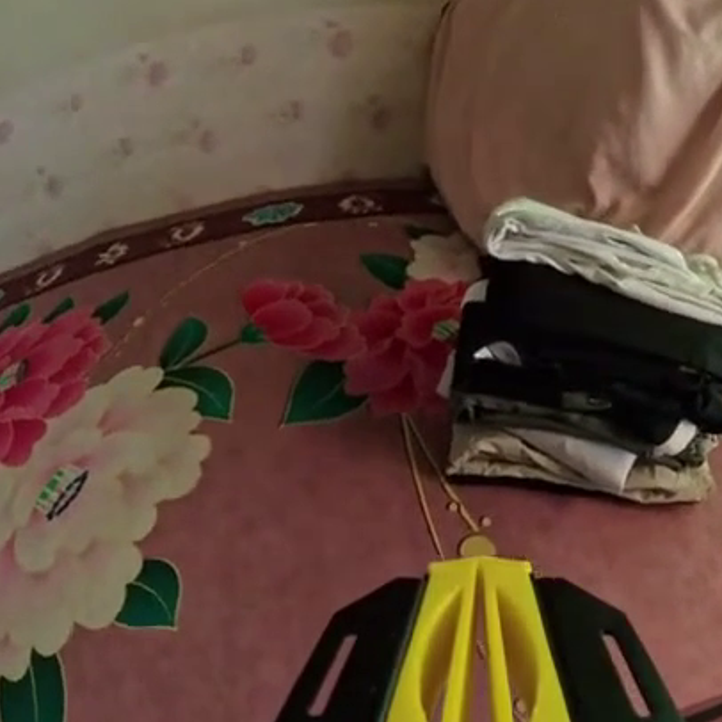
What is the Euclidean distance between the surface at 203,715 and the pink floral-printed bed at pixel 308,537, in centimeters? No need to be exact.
Around 32 centimeters.
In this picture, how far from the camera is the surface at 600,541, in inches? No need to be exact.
I'd say 28 inches.
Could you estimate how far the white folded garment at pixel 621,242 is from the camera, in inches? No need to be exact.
26 inches from the camera.
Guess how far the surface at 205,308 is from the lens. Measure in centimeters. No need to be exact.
141 centimeters, roughly.
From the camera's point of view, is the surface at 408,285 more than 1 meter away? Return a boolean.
True
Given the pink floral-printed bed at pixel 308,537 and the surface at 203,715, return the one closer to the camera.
The surface at 203,715 sits closer.
